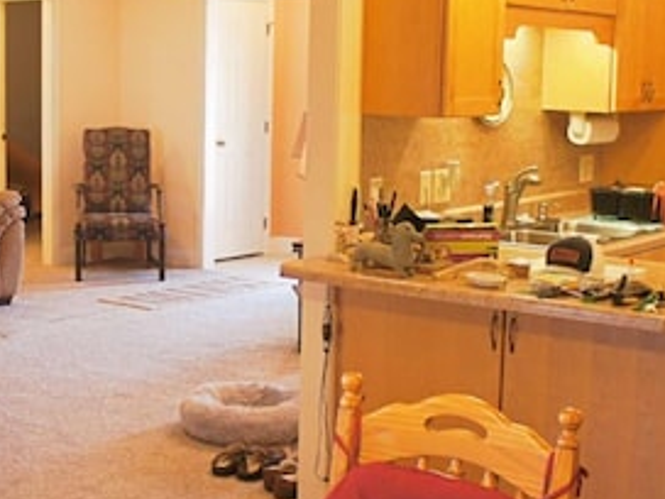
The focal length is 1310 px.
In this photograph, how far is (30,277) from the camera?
9.67 metres

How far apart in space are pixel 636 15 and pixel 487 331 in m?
2.45

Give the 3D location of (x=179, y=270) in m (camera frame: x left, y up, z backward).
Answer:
(1.20, -0.16, -10.21)

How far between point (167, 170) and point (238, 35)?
48.6 inches

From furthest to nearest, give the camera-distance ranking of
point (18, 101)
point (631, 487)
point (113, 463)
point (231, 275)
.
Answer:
point (18, 101) → point (231, 275) → point (113, 463) → point (631, 487)

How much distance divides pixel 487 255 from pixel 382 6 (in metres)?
0.99

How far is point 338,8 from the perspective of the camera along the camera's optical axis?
4697 millimetres

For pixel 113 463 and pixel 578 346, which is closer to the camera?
pixel 578 346

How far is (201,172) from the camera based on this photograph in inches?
401

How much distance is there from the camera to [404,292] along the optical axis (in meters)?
4.22

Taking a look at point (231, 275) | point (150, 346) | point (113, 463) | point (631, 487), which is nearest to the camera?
point (631, 487)

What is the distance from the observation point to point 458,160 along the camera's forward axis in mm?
5559

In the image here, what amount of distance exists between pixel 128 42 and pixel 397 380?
263 inches

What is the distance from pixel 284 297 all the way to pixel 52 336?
78.8 inches

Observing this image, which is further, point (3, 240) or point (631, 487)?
point (3, 240)

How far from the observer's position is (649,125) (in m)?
6.59

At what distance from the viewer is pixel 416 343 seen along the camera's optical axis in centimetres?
436

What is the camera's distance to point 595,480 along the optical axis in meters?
4.13

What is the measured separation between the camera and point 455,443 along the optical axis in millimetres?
2279

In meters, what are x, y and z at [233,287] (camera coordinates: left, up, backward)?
(0.72, -0.27, -9.46)

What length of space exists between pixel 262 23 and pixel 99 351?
14.5 ft

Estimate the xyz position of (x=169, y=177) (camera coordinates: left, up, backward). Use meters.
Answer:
(1.29, 0.57, -10.38)
